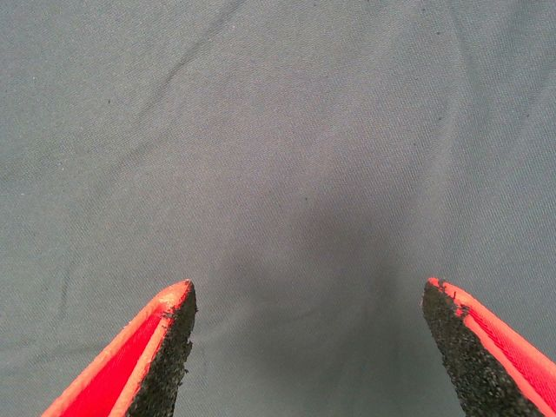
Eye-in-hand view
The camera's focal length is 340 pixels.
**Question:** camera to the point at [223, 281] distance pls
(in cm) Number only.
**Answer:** 16.1

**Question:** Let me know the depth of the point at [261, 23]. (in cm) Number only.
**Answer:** 14.4

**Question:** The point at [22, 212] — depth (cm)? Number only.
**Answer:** 15.3

